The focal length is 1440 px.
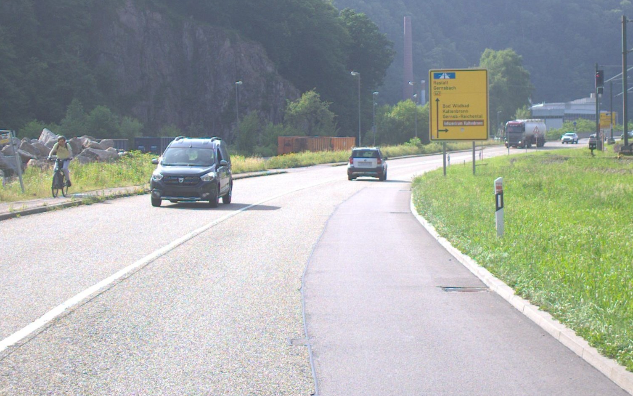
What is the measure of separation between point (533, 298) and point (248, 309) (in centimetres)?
282

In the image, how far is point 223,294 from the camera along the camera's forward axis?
15701 mm

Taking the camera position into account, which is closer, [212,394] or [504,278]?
[212,394]

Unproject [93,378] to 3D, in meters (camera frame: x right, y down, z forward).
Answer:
(-1.53, 1.23, 9.90)

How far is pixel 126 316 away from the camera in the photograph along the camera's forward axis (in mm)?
13497

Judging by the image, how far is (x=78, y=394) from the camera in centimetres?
931

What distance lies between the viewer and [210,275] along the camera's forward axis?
1807cm

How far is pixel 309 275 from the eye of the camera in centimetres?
1826

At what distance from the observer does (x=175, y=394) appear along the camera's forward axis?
9.23 metres

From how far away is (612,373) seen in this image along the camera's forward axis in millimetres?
9872

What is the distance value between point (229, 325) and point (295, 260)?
772 cm

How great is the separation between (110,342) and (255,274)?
22.7 ft

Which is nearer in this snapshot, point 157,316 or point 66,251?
point 157,316

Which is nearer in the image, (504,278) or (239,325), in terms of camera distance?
(239,325)

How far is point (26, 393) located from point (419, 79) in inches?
2053

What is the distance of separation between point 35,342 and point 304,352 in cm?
215

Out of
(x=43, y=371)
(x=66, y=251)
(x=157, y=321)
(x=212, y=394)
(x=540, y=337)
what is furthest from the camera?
(x=66, y=251)

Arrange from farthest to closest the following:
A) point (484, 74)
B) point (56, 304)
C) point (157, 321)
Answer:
1. point (484, 74)
2. point (56, 304)
3. point (157, 321)

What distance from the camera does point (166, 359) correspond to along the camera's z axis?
1085cm

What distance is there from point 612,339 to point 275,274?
27.1ft

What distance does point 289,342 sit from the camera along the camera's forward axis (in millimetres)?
11882

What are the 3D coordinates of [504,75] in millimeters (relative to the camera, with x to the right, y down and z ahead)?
(7772, -5062, 59701)

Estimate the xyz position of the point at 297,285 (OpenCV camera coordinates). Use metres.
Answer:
(-0.22, 1.01, 16.86)
